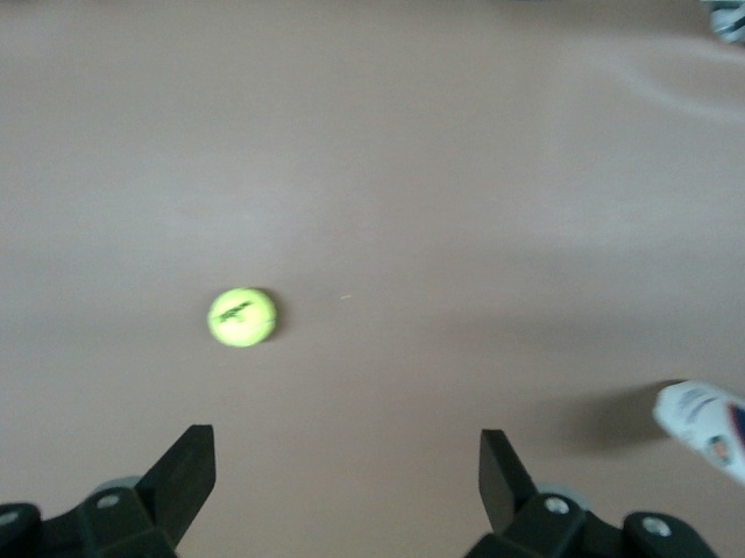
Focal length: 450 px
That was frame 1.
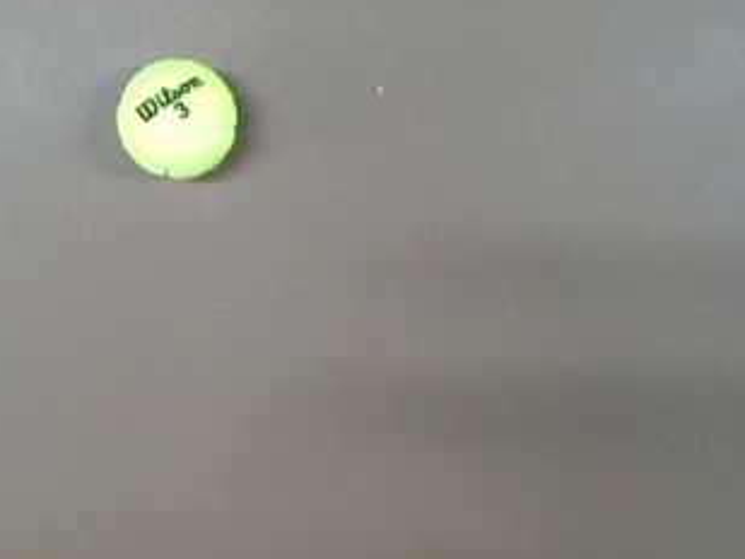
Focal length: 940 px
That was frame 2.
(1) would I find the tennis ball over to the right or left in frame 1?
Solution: left
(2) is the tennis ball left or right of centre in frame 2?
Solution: left
